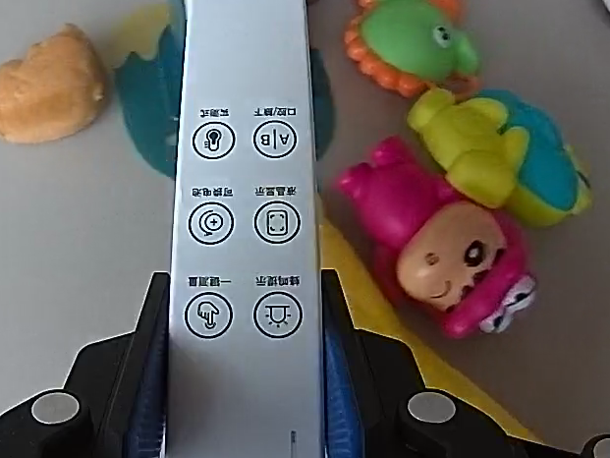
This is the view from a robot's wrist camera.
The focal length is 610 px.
**Which way would a fan aimed from the pink doll toy at the brown plush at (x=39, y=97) push the air, right or left as seen by the camera?**
left

**To put a marker next to the brown plush on the side farthest from the pink doll toy, should it go on the left or right of the brown plush in the photo?**
left

